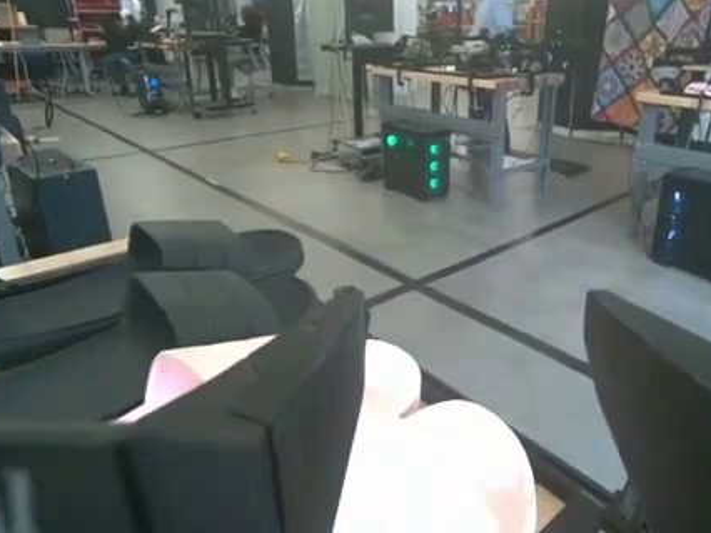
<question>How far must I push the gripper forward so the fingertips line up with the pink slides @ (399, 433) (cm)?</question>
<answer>11</answer>
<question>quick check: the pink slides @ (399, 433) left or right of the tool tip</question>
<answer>left</answer>
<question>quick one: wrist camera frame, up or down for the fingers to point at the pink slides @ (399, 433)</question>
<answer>down</answer>
